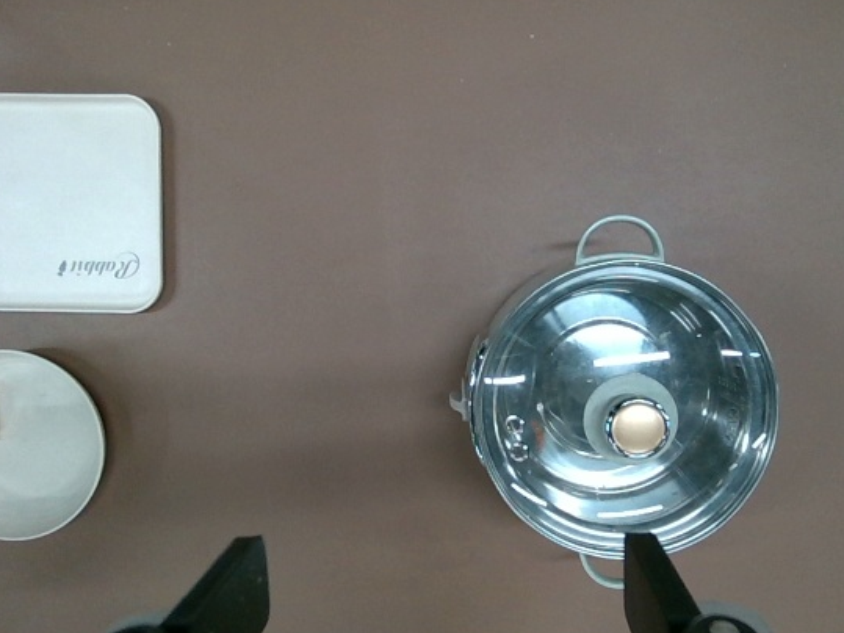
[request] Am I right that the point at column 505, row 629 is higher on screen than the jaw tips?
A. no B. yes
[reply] A
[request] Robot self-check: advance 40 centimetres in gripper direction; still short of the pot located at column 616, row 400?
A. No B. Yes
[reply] A
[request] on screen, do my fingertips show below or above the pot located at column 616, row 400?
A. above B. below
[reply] B
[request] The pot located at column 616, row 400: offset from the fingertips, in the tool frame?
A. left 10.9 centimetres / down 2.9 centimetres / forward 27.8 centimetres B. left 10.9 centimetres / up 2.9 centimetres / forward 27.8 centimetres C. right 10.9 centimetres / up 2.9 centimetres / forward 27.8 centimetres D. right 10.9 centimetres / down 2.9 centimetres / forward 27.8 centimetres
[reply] D
